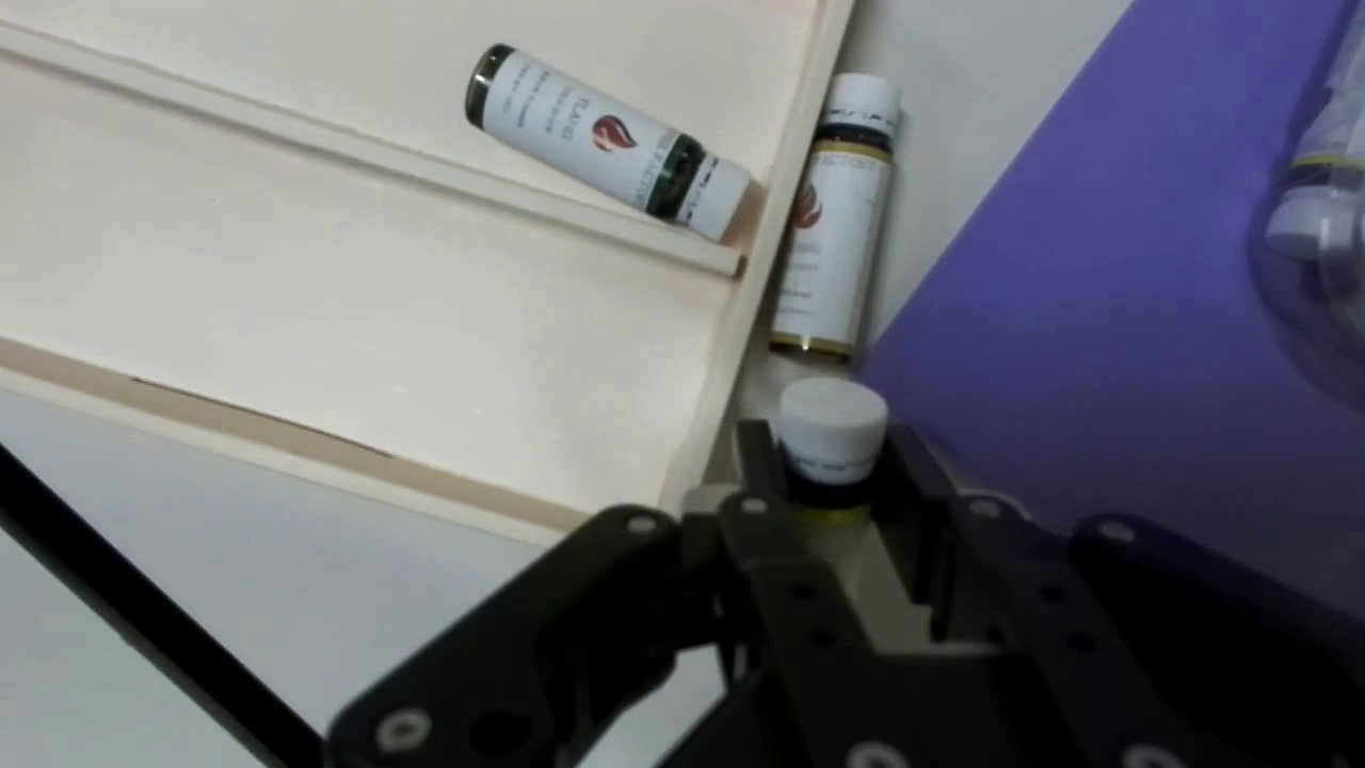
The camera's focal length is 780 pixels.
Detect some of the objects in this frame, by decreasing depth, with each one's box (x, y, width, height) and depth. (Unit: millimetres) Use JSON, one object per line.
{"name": "purple sheet", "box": [861, 0, 504, 613], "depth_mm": 236}
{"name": "white wooden tray", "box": [0, 0, 853, 538], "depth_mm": 232}

